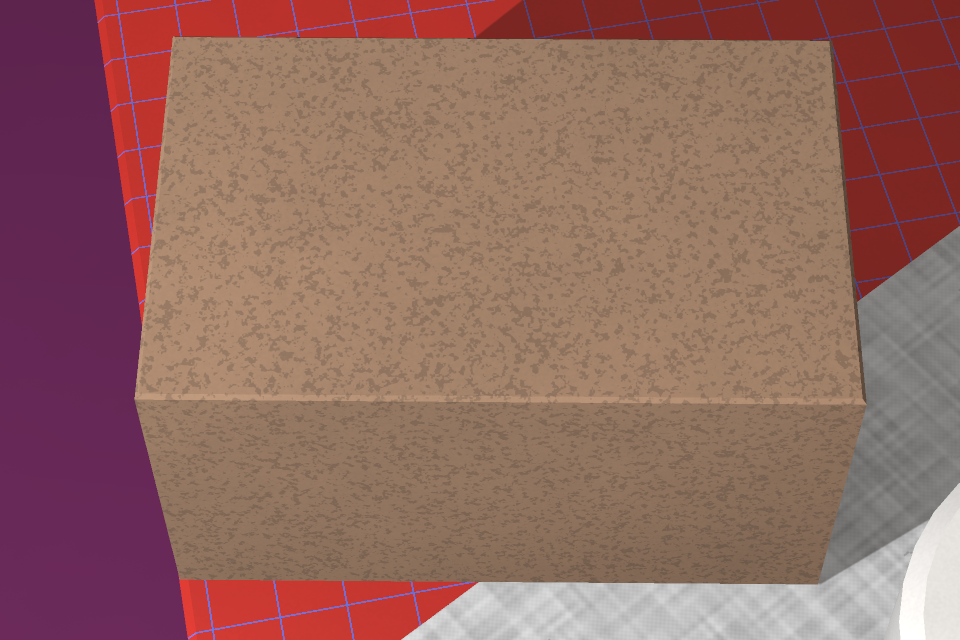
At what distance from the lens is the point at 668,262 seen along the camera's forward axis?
1.423 feet

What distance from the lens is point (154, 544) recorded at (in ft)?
3.88

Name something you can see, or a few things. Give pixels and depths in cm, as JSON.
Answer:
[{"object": "box", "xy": [501, 310], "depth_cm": 42.8}]

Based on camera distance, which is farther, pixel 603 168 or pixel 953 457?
pixel 953 457

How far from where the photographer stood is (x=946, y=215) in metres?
0.53

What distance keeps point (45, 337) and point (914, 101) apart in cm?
78.2

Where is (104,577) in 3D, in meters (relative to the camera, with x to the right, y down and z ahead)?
(-0.192, 0.131, 1.173)

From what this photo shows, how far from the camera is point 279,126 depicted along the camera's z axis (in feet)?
1.48

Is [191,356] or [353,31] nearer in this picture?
[191,356]

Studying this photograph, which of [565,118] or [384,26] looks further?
[384,26]

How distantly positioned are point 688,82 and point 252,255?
0.09 metres

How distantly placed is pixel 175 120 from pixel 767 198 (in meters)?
0.12

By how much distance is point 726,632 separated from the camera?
475mm

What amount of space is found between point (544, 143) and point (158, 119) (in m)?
0.13

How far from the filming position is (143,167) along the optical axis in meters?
0.54

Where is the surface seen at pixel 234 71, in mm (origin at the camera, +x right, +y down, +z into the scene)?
(-49, -50, 459)

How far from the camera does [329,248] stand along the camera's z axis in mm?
436

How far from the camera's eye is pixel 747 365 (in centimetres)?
42.1
